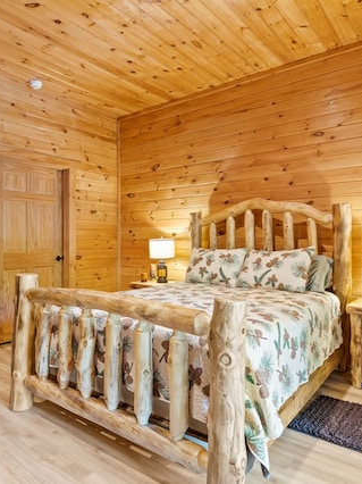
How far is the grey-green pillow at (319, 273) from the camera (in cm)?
305.9
